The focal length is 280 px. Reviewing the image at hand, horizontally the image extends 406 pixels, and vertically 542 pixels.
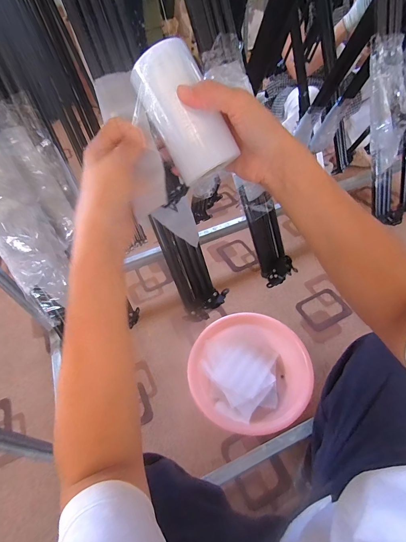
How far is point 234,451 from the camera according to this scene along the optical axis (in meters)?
0.786

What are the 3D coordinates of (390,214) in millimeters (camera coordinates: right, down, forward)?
(320, -95, 475)

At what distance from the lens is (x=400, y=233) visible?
124.1 centimetres

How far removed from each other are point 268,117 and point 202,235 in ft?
1.601

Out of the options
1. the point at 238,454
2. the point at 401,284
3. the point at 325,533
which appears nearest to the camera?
the point at 325,533

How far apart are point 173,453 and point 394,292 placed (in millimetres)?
760

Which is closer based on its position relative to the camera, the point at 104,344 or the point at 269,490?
the point at 104,344

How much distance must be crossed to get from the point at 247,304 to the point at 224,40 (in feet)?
3.033

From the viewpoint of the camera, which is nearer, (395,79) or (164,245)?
(164,245)

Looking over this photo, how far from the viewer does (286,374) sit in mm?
887

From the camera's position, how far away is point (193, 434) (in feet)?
2.703

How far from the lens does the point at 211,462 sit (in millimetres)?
773

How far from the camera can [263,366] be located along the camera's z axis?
34.81 inches

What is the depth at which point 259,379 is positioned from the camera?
0.864m

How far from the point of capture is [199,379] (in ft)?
2.711

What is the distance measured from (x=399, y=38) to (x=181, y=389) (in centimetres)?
94.7

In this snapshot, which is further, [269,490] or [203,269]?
[269,490]

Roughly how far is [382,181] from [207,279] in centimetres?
32.7

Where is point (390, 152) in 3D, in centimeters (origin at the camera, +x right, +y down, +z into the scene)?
(28.3, -17.7, 42.4)

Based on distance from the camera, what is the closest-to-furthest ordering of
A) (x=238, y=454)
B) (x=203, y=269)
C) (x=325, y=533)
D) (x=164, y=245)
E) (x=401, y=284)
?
(x=325, y=533)
(x=401, y=284)
(x=164, y=245)
(x=203, y=269)
(x=238, y=454)

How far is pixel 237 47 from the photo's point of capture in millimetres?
296

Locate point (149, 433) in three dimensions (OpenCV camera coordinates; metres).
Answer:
(-0.159, 0.487, 0.800)

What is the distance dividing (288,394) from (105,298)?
0.795 meters
